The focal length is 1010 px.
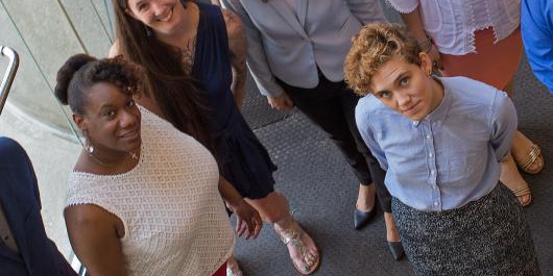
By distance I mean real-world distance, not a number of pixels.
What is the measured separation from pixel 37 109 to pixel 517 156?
71.3 inches

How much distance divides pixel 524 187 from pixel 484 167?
3.05 feet

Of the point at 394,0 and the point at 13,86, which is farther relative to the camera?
the point at 13,86

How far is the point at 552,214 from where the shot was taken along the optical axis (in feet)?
11.6

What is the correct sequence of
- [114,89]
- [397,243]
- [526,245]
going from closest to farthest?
[114,89] → [526,245] → [397,243]

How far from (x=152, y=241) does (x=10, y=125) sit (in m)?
1.47

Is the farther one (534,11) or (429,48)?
(429,48)

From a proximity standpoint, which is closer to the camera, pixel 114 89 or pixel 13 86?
pixel 114 89

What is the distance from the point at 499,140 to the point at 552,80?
1.04 feet

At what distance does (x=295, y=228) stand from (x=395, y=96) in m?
1.21

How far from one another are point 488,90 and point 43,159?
1.95 meters

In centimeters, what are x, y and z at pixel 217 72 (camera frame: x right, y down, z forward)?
(-17, -19, 288)

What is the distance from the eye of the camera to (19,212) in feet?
8.34

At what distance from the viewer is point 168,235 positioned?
2.51 m

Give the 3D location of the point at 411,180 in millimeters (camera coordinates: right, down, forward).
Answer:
(361, 114, 2712)

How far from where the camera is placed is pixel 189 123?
2890mm

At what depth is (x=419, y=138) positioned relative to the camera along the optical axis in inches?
102

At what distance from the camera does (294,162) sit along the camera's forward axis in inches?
159

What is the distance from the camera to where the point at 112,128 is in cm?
236

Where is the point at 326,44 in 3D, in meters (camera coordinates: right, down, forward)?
(0.15, -0.28, 3.01)

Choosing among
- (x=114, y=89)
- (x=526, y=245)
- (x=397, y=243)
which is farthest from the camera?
(x=397, y=243)

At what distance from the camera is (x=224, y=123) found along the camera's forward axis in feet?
9.90

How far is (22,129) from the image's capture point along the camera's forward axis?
3824mm
